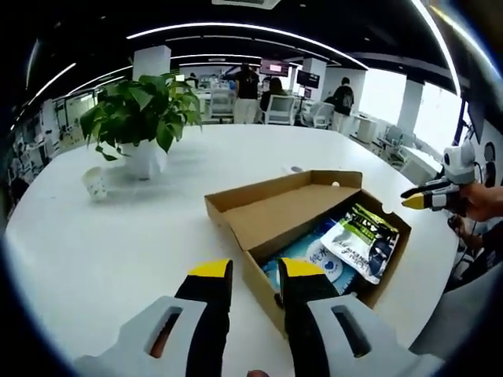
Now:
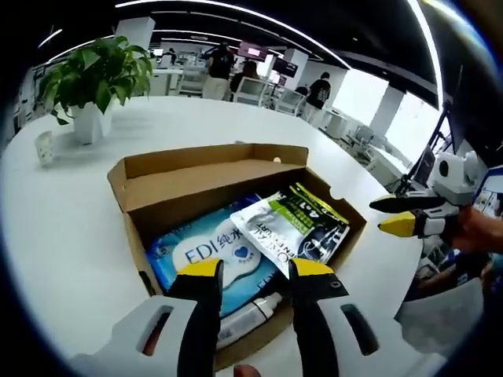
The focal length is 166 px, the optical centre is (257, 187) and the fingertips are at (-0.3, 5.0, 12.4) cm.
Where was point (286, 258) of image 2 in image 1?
[361, 264]
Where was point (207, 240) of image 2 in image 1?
[302, 261]
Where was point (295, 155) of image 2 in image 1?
[352, 180]
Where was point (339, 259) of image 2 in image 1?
[395, 261]
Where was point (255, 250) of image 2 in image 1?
[340, 262]
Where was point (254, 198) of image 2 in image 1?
[330, 222]
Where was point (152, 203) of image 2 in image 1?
[267, 239]
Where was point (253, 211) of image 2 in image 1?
[334, 233]
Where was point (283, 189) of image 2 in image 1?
[348, 211]
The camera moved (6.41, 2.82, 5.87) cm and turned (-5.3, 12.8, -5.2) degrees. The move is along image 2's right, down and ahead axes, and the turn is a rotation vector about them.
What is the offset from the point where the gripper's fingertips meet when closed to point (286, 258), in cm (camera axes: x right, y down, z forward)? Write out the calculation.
In image 1: (361, 264)
Lens distortion: too large to triangulate
Depth ≈ 16.5 cm
Right of the camera ≈ 3.0 cm
Down from the camera ≈ 7.7 cm
Offset = (right, down, depth) − fingertips = (3.0, 7.7, 16.5) − (-0.3, 5.0, 12.4) = (3.3, 2.7, 4.1) cm
If I closed now, would that point be between the fingertips? no
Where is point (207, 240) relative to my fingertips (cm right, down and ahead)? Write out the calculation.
In image 1: (302, 261)
Lens distortion: too large to triangulate
Depth ≈ 18.0 cm
Right of the camera ≈ -5.9 cm
Down from the camera ≈ 6.2 cm
Offset = (right, down, depth) − fingertips = (-5.9, 6.2, 18.0) − (-0.3, 5.0, 12.4) = (-5.6, 1.2, 5.6) cm
If I closed now, would that point be between the fingertips? no
